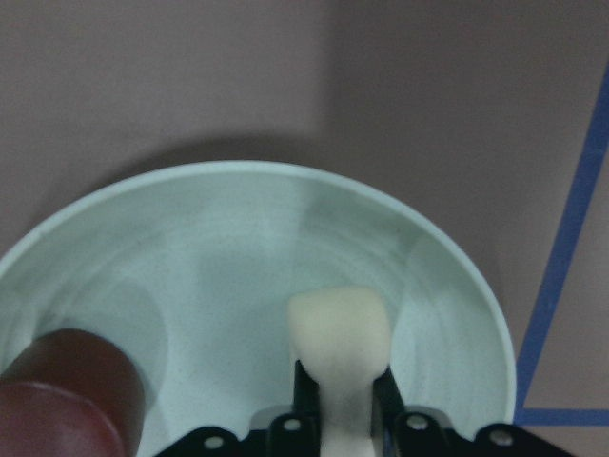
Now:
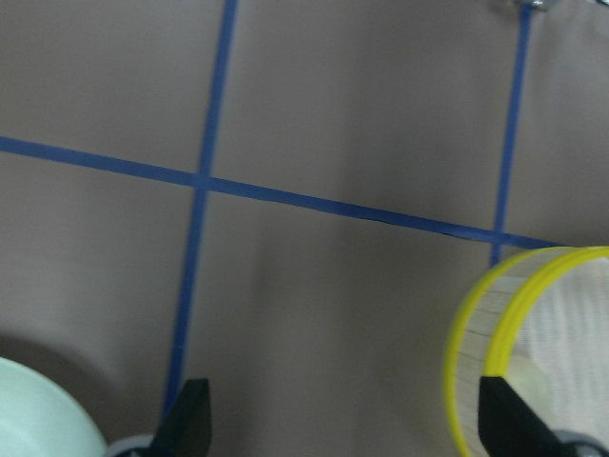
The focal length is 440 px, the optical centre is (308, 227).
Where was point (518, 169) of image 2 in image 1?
out of view
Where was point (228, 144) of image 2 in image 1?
out of view
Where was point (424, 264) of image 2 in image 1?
out of view
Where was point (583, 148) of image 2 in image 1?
out of view
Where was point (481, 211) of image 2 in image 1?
out of view
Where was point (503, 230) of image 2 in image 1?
out of view
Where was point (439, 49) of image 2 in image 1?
out of view
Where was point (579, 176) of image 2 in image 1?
out of view
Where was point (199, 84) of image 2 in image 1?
out of view
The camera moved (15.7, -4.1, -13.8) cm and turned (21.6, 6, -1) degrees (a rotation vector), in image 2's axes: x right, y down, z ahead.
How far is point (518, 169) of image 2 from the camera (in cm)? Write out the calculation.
In image 1: out of view, so can't triangulate
Depth by eye ≈ 37.3 cm
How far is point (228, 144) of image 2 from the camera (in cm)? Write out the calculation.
In image 1: out of view, so can't triangulate
Depth by eye ≈ 32.6 cm
